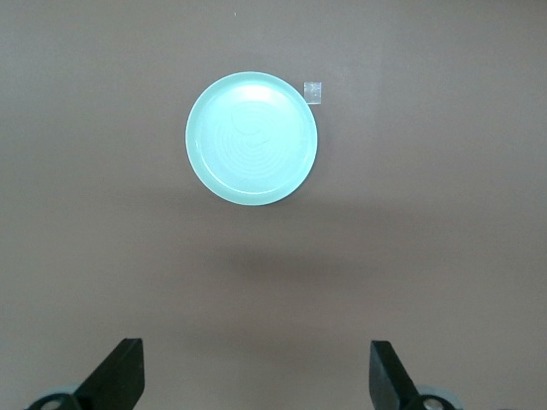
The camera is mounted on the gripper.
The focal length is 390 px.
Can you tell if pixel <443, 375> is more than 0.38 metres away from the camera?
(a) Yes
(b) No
a
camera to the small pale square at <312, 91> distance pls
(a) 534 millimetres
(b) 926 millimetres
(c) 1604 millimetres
a
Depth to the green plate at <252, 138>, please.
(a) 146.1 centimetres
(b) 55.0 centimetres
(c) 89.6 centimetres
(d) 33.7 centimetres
b
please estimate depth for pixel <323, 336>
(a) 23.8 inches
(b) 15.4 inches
a
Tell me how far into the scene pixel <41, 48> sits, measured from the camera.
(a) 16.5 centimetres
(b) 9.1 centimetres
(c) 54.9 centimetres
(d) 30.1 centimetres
c
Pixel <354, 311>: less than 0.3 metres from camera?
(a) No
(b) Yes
a
